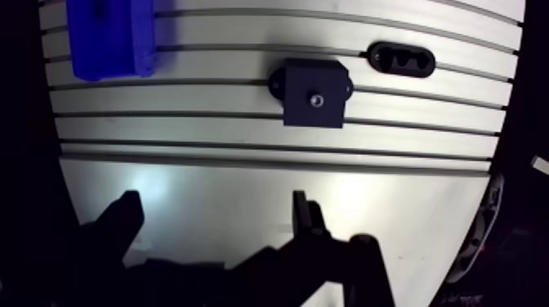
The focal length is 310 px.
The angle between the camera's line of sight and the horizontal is 66°.
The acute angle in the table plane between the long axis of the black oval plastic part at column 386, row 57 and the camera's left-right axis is 2°.
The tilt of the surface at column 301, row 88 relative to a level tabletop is 2°.
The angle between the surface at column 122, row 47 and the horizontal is 5°.
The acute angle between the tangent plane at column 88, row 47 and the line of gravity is 2°.
